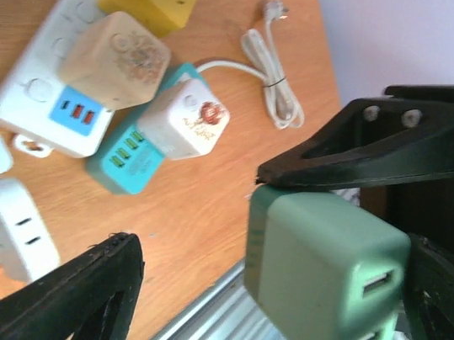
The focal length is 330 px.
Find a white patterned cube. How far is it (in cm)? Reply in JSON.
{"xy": [186, 122], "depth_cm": 29.0}
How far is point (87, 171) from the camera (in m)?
0.301
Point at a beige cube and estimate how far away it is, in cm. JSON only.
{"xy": [114, 58], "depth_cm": 24.2}
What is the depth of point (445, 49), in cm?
67.3
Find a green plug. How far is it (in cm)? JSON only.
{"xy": [324, 268], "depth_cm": 7.7}
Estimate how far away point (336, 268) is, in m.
0.074
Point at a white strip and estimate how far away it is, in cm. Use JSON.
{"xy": [50, 79], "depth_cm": 25.9}
